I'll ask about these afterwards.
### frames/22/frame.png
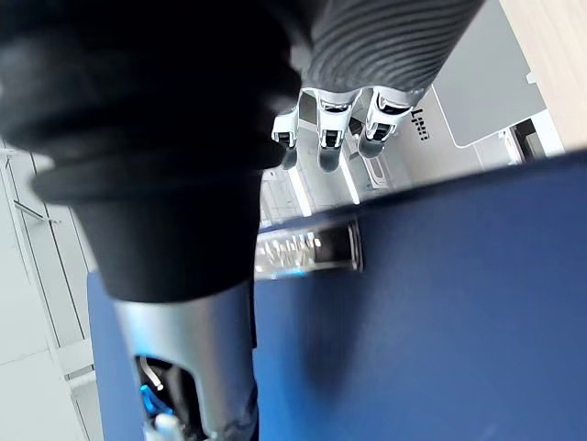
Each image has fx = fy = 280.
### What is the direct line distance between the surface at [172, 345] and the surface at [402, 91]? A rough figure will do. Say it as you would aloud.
twelve centimetres

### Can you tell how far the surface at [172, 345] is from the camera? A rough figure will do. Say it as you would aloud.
six centimetres

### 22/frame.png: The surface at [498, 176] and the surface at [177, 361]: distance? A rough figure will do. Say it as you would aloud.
seven centimetres

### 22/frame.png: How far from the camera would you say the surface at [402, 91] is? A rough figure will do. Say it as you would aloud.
eleven centimetres

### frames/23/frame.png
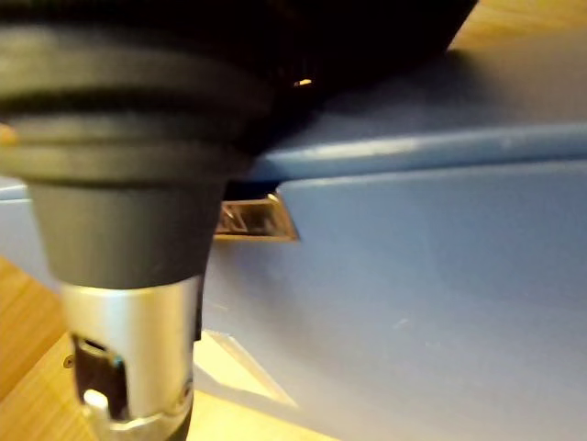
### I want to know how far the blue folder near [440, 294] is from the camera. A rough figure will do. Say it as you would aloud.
eight centimetres

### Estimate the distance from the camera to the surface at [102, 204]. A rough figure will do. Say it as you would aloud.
six centimetres

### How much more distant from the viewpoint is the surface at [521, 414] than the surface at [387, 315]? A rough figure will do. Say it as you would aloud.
three centimetres

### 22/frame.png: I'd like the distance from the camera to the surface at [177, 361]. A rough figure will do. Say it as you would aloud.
six centimetres

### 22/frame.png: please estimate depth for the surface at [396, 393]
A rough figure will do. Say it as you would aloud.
six centimetres

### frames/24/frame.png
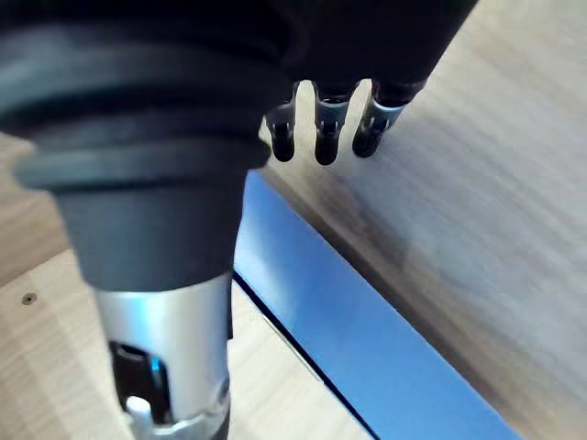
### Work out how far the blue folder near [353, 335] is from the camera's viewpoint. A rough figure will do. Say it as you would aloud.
thirteen centimetres

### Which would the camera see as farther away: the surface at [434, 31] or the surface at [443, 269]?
the surface at [443, 269]

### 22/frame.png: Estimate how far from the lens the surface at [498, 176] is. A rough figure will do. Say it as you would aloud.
four centimetres

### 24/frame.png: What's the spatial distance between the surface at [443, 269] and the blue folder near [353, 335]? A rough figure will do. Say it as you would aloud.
eight centimetres

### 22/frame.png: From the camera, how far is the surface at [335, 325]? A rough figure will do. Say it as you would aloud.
seven centimetres

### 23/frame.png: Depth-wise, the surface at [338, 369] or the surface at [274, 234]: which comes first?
the surface at [274, 234]

